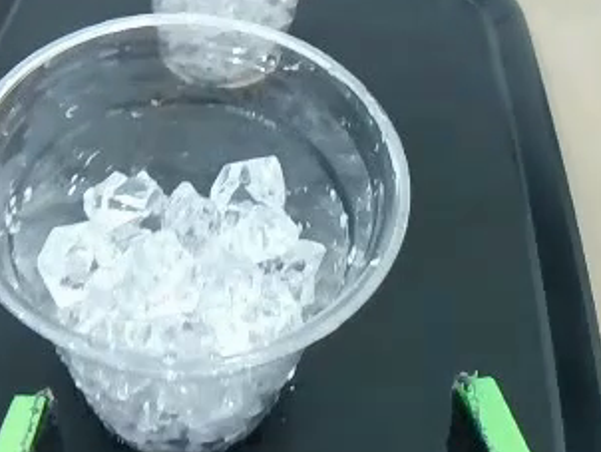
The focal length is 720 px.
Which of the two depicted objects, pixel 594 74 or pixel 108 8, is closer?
pixel 108 8

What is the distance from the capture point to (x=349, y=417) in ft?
0.72

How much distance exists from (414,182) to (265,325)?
136 millimetres

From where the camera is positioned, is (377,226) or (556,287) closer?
(377,226)

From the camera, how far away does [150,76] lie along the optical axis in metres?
0.17

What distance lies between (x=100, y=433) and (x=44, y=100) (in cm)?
10.3

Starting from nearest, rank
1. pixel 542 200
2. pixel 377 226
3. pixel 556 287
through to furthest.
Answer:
pixel 377 226 < pixel 556 287 < pixel 542 200

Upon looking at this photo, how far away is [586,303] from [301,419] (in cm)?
11.2

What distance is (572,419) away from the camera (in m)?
0.23

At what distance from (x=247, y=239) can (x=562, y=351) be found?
13.3cm

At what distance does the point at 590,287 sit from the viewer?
251 millimetres

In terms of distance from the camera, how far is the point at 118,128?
17.0 cm

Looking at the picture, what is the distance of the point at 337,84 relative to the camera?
15.8 centimetres

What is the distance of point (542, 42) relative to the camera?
1.141 ft

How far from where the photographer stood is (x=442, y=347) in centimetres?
23.8

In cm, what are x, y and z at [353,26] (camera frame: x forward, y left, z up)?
(32.8, -2.5, 9.3)

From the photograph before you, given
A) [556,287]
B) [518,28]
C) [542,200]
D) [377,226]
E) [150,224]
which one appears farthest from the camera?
[518,28]

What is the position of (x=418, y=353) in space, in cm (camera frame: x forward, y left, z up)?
(23.5, -3.9, -4.2)

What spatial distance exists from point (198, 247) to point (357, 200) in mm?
40

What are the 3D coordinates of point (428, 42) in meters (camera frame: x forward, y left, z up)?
(0.331, -0.061, 0.087)

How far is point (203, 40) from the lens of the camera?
16.0 cm

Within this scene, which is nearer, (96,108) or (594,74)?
(96,108)

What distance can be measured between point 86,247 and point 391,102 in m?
0.17
